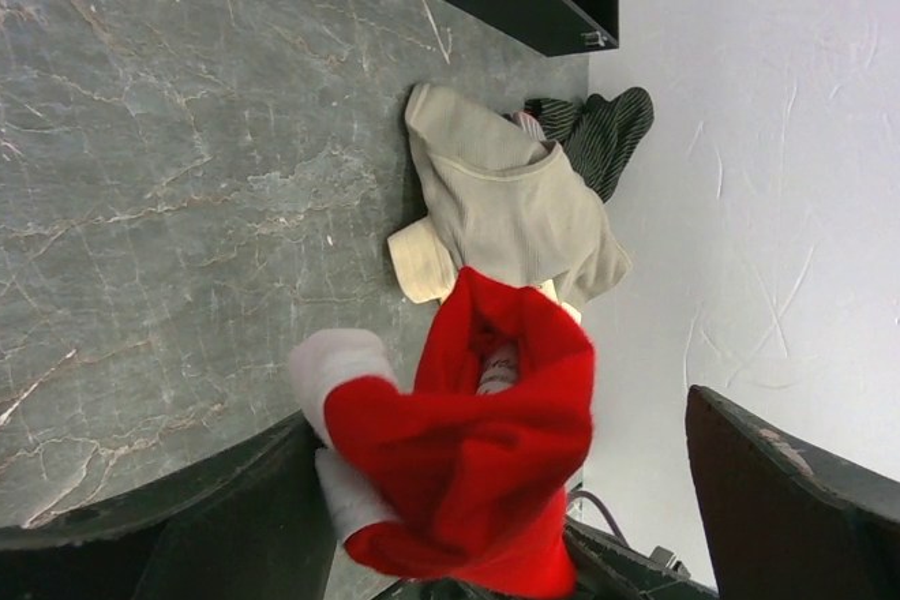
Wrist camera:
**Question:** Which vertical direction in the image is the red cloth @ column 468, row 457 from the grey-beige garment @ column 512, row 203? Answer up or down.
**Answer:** Down

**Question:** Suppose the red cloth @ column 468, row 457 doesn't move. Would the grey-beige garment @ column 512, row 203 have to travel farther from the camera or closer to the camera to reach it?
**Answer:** Closer

